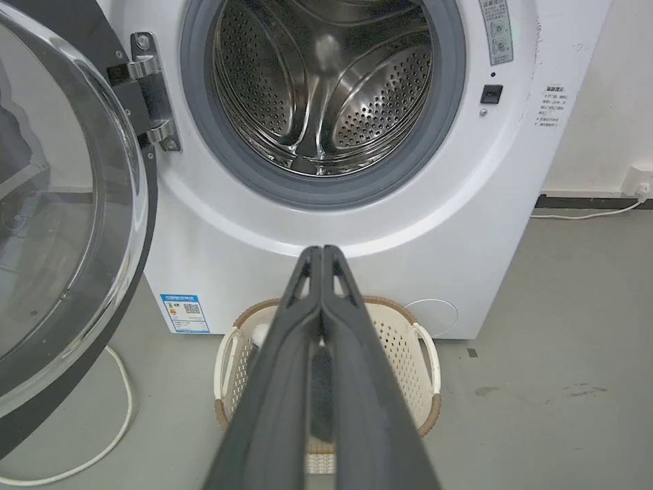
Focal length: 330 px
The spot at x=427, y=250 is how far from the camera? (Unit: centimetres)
50.6 centimetres
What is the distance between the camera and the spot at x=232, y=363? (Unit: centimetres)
49.3 centimetres
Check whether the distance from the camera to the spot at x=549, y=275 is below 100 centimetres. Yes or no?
yes
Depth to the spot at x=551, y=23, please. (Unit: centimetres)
32.1 centimetres
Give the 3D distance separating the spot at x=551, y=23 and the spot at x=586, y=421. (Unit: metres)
0.609 metres
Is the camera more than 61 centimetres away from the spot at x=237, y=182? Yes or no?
no
